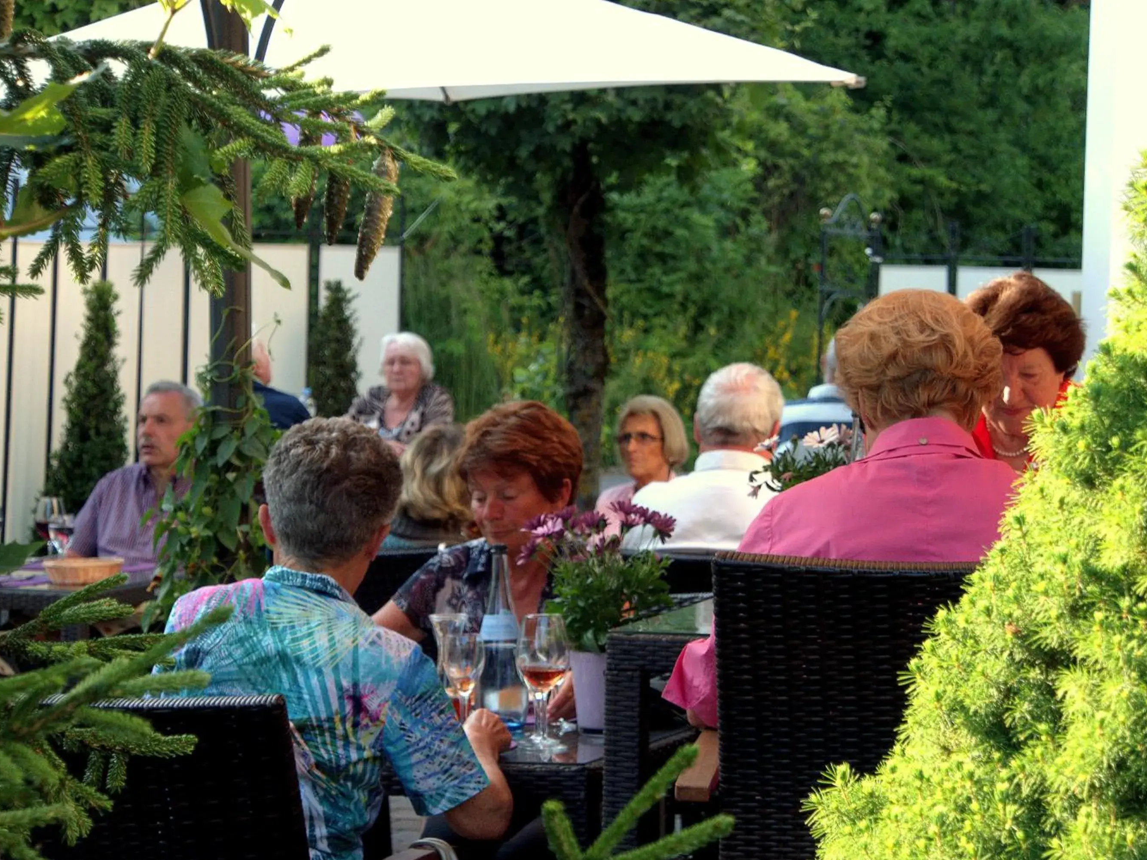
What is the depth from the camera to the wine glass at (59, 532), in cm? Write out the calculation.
Edge pixels: (62, 513), (58, 557)
Physical span across the line of sight: about 15.5 cm
Apparent span = sqrt((62 - 58)^2 + (557 - 513)^2) = 44 px
Focal length: about 3160 px
Depth = focal length * physical span / apparent span = 3160 * 15.5 / 44 = 1113.2 cm
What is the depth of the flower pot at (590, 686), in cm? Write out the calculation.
Edge pixels: (587, 651), (587, 732)
Physical span across the line of sight: about 15.8 cm
Apparent span = 732 - 651 = 81 px
Depth = focal length * physical span / apparent span = 3160 * 15.8 / 81 = 616.4 cm
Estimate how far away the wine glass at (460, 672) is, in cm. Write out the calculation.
Edge pixels: (462, 632), (462, 723)
Physical span across the line of sight: about 17.0 cm
Apparent span = 723 - 632 = 91 px
Depth = focal length * physical span / apparent span = 3160 * 17.0 / 91 = 590.3 cm
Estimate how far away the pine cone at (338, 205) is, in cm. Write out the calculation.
Edge pixels: (339, 176), (332, 244)
Physical span across the line of sight: about 8.7 cm
Apparent span = sqrt((339 - 332)^2 + (244 - 176)^2) = 68 px
Depth = focal length * physical span / apparent span = 3160 * 8.7 / 68 = 404.3 cm
